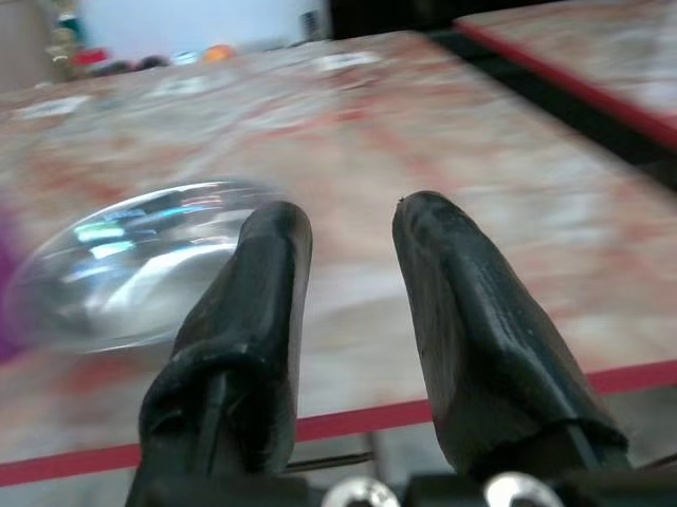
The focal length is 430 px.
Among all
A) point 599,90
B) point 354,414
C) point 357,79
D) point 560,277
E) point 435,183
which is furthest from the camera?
point 357,79

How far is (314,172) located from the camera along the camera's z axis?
0.401 metres

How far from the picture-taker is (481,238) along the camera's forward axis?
73 mm

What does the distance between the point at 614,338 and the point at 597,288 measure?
1.43 inches

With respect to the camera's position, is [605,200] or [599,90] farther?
[599,90]

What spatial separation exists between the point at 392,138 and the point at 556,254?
22.3 cm

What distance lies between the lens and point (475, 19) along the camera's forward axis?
0.875 metres

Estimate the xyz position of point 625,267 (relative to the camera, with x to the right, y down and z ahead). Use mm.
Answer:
(172, 12, 255)

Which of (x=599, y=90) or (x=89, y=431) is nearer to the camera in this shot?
(x=89, y=431)

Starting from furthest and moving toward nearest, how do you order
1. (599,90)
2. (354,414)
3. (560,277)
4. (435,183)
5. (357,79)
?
(357,79), (599,90), (435,183), (560,277), (354,414)

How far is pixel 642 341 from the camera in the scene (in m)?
0.213

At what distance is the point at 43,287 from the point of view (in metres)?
0.236

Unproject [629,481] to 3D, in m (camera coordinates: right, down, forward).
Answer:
(0.038, 0.030, 0.056)

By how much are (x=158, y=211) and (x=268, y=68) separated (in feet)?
2.005

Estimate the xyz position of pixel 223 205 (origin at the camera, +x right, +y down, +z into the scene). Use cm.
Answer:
(-7.8, -2.9, 29.2)

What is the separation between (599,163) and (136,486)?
397 millimetres

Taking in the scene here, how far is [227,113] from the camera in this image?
577 millimetres

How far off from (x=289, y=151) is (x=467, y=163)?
0.587 feet

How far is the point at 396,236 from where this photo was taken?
0.100m

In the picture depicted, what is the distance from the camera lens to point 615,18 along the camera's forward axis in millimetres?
821

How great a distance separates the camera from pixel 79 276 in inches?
9.90

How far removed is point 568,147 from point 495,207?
0.124 m

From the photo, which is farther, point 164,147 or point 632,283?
point 164,147
